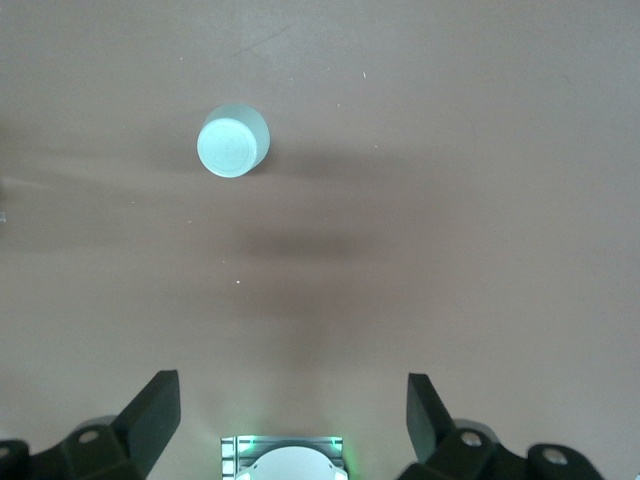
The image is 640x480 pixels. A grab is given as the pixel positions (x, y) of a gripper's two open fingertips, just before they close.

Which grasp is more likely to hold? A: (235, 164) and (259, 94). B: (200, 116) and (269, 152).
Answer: B

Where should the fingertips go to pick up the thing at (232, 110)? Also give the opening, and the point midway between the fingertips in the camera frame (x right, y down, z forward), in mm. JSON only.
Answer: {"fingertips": [[204, 110], [262, 169]], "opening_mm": 80, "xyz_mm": [-90, -102, 393]}

